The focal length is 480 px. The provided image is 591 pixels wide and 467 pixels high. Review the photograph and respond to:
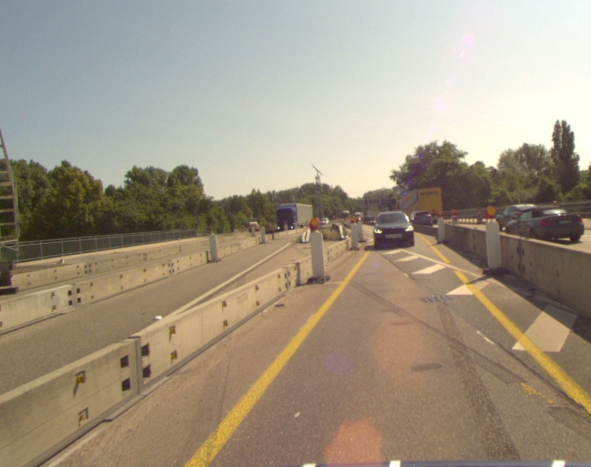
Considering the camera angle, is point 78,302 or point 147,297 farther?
point 147,297

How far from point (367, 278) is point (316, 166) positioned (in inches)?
1346

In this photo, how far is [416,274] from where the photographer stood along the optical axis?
13212mm

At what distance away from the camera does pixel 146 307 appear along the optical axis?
11.2 metres

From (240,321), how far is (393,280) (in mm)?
5539

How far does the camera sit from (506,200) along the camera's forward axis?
209ft

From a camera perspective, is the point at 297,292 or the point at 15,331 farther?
the point at 297,292

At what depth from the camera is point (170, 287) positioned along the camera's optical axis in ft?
48.6

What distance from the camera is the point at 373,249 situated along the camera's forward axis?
2278 centimetres

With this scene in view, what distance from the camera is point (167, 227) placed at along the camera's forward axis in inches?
2523

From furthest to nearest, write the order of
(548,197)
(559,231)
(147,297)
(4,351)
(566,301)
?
(548,197) → (559,231) → (147,297) → (4,351) → (566,301)

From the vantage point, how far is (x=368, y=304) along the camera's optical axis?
9.01 m

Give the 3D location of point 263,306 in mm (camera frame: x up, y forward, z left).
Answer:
(-1235, 8634, 412)

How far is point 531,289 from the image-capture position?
8252mm

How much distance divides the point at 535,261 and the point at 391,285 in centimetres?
428

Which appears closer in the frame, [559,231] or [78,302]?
[78,302]

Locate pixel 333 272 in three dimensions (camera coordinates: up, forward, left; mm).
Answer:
(-1165, 14656, -1350)

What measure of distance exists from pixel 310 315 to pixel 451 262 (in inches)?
328

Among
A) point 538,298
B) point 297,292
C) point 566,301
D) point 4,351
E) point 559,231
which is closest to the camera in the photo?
point 566,301

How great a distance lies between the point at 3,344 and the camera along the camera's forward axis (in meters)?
8.97

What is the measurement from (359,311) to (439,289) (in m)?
2.92

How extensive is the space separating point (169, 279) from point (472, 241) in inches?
387

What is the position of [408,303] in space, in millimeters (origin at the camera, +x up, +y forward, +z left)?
(-1301, 8808, -2191)
